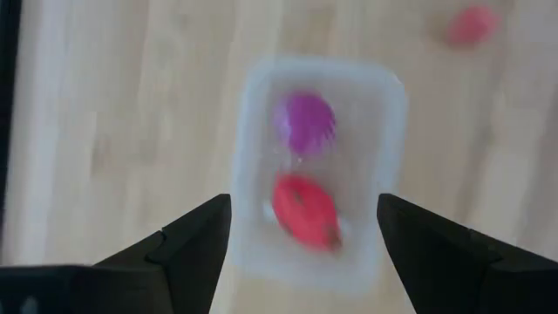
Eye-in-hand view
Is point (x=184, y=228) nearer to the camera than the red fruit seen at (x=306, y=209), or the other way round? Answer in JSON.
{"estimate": "point (x=184, y=228)"}

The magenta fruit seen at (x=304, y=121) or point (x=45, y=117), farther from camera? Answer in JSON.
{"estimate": "point (x=45, y=117)"}

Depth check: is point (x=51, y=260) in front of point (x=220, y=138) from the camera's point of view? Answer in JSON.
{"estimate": false}

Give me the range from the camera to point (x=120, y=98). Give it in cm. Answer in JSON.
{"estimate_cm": 30.1}

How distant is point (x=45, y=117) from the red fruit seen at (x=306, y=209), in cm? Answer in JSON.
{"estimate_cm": 31.8}

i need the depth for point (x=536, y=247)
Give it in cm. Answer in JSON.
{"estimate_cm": 23.3}

